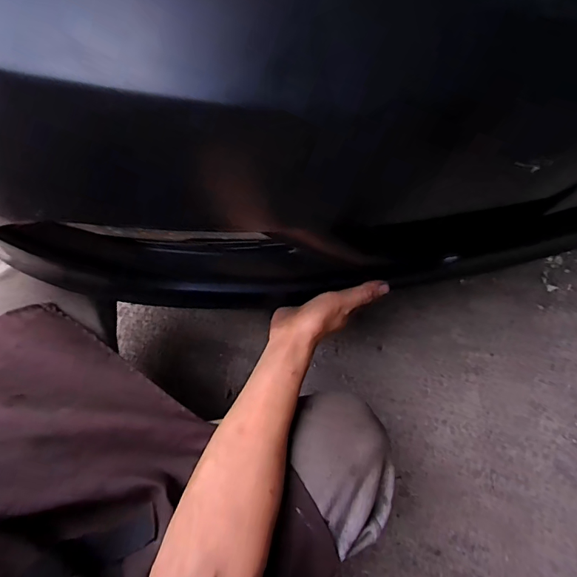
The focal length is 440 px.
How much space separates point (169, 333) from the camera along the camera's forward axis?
81.3cm

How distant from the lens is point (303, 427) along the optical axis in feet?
1.46

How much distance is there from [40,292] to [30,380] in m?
0.13

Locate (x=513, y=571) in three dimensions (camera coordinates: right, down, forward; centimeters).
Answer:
(34.0, 42.8, 63.7)

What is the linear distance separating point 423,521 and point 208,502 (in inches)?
18.63

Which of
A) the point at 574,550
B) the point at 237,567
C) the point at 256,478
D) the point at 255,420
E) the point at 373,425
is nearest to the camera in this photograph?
the point at 237,567

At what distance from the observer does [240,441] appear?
15.30 inches

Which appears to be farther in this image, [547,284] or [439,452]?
[547,284]

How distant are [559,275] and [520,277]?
0.08 meters

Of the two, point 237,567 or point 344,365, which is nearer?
point 237,567

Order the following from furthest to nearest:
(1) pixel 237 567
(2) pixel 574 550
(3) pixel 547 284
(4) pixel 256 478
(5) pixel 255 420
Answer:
1. (3) pixel 547 284
2. (2) pixel 574 550
3. (5) pixel 255 420
4. (4) pixel 256 478
5. (1) pixel 237 567

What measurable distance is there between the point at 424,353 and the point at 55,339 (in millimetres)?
595

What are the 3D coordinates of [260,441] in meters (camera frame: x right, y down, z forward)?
(-0.024, 0.138, 0.387)

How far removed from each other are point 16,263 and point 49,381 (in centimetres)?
16.8

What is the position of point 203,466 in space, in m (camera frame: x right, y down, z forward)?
(-0.074, 0.158, 0.383)

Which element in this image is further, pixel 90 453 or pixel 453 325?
pixel 453 325

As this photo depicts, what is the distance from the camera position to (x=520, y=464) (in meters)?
0.70

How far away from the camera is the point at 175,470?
43.3 cm

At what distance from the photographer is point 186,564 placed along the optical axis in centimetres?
32.2

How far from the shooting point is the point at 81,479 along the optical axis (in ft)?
1.31

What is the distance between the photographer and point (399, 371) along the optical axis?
30.73 inches

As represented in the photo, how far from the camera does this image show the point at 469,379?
76.8cm

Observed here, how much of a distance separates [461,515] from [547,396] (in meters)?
0.25
